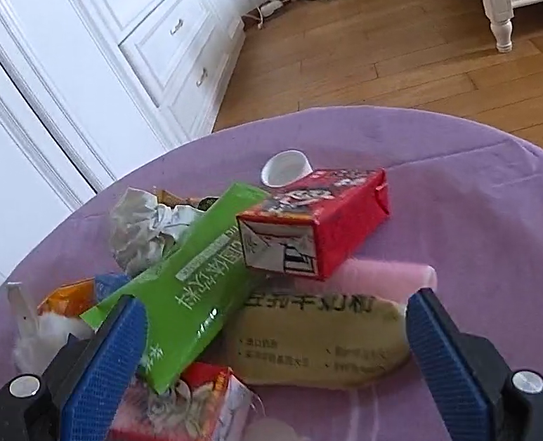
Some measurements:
Am I right that pixel (x=187, y=343) is closer to the camera than pixel (x=499, y=411), or not? no
Give a pixel on a tan packet, and its distance along the optical axis in m. (x=322, y=338), 0.201 meters
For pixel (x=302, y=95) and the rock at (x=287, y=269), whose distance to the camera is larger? can't see any rock
Where in the image do you see a red carton, and how far from the camera (in m)? (x=322, y=222), 0.199 meters
Is pixel (x=515, y=72) nearer the camera than the green wrapper at (x=188, y=289), or is it the reverse? the green wrapper at (x=188, y=289)
